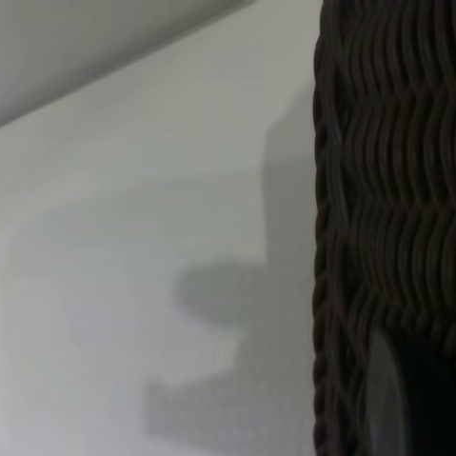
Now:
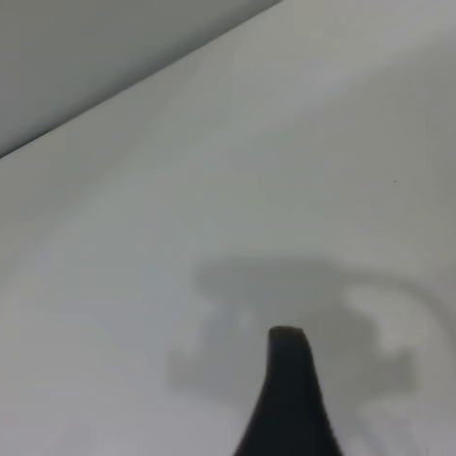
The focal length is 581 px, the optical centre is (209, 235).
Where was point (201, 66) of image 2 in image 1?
[123, 92]
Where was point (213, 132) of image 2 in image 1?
[132, 177]
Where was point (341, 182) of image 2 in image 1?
[289, 251]
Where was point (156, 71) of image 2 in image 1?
[67, 95]
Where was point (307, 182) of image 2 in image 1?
[246, 249]
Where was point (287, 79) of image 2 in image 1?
[228, 116]
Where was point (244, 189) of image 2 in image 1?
[166, 253]
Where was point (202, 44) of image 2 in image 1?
[127, 65]
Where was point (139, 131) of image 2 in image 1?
[38, 170]
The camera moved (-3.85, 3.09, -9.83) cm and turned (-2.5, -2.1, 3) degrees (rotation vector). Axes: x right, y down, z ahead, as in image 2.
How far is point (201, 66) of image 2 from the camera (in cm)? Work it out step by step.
Match in image 1: (123, 92)
Lens distortion: small
With the camera's turn undone = (123, 92) rotated by (2.5, 2.1, -3) degrees = (136, 70)
Parallax in x = 136 - 201 = -65 px
Pixels from centre = 136 - 209 = -73 px
Depth = (focal length * move right - pixels from centre * move ahead) / parallax = (581 * (-3.85) - (-73) * (-9.83)) / (-65) = (-2236.85 - 717.59) / (-65) = -2954.44 / (-65) = 45.5 cm
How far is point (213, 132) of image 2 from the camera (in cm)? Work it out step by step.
Match in image 1: (132, 177)
Lens distortion: small
With the camera's turn undone = (132, 177) rotated by (2.5, 2.1, -3) degrees = (150, 155)
Parallax in x = 150 - 213 = -63 px
Pixels from centre = 150 - 209 = -59 px
Depth = (focal length * move right - pixels from centre * move ahead) / parallax = (581 * (-3.85) - (-59) * (-9.83)) / (-63) = (-2236.85 - 579.97) / (-63) = -2816.82 / (-63) = 44.7 cm
